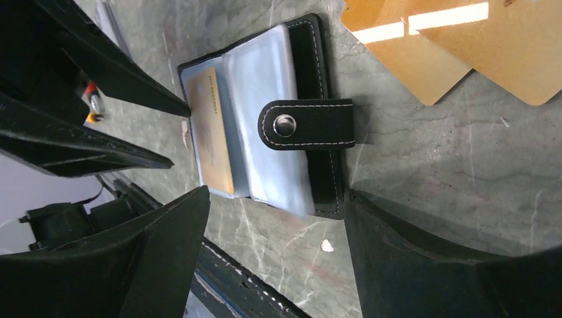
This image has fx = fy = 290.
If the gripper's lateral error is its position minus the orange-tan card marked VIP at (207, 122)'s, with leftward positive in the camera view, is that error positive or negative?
negative
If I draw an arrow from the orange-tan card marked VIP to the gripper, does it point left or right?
right
